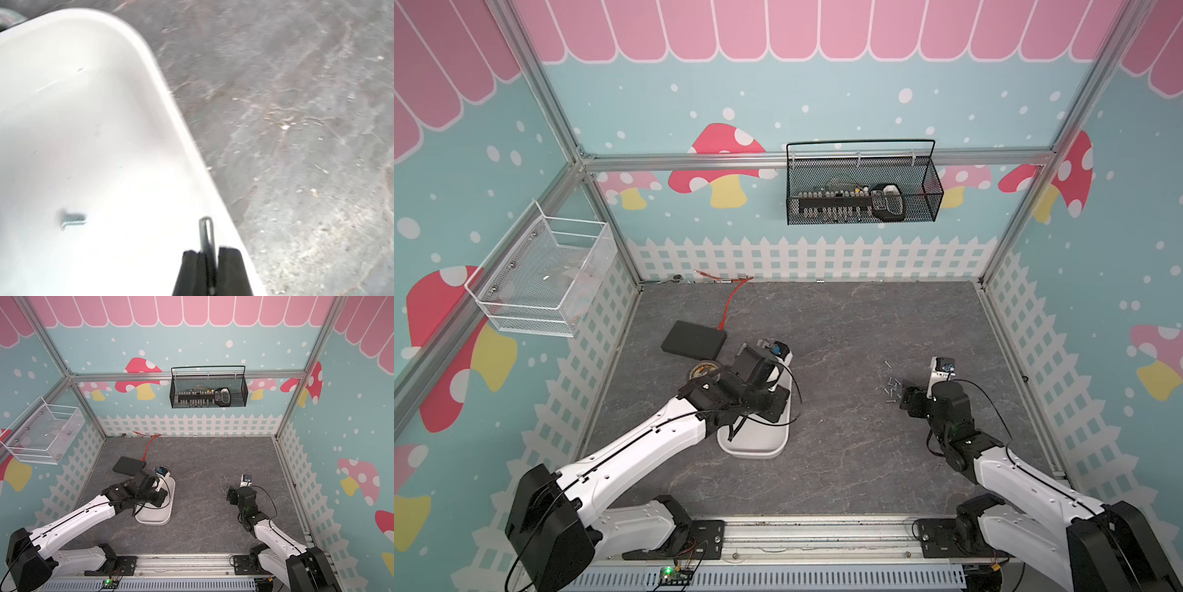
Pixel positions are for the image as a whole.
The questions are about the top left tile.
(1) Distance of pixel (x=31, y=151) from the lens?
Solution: 23.5 cm
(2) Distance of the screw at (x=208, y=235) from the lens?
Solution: 8.5 cm
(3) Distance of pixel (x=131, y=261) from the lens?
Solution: 23.9 cm
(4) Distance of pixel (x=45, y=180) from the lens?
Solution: 23.5 cm
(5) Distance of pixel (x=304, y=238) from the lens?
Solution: 25.0 cm
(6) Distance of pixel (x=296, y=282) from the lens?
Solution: 24.9 cm
